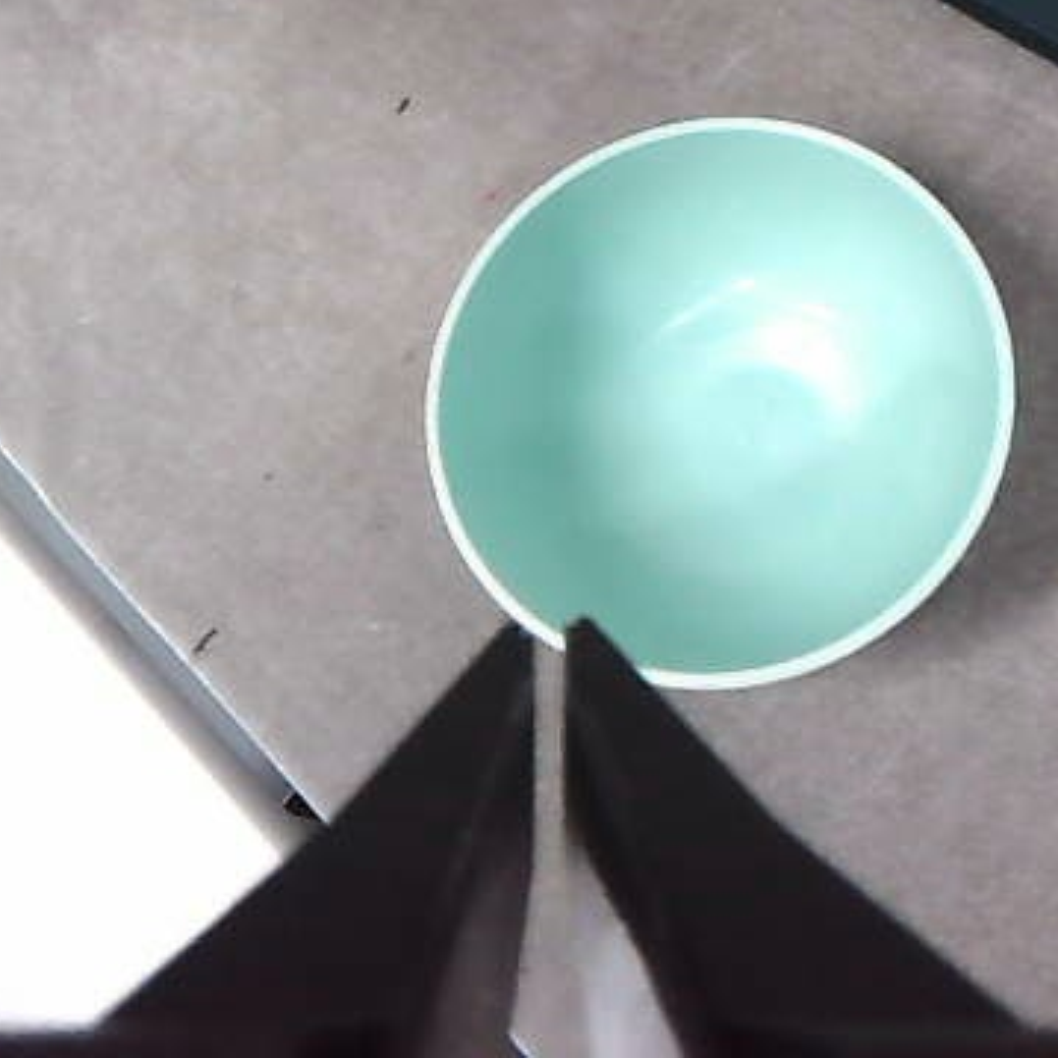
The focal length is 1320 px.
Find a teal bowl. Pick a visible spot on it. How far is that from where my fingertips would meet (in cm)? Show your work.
Where the fingertips would meet: at (552, 665), depth ≈ 12.3 cm
Teal bowl: at (723, 399), depth ≈ 32.4 cm
Ahead = object depth − fingertip depth = 32.4 − 12.3 = 20.1 cm
Right of the fingertips ≈ 4.3 cm
Down from the fingertips ≈ -1.7 cm
Total distance = √(ahead² + right² + down²) = √(20.1² + 4.3² + (-1.7)²) = 20.6 cm
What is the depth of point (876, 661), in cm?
29.5
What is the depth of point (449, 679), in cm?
32.5
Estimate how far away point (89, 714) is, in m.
0.350
